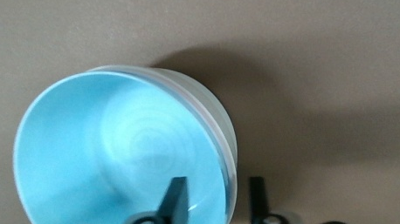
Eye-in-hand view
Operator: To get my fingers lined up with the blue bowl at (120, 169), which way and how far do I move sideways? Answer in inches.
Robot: 2.5 inches to the left, roughly.
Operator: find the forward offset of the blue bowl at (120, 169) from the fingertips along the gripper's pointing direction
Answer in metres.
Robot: Looks like 0.044 metres.
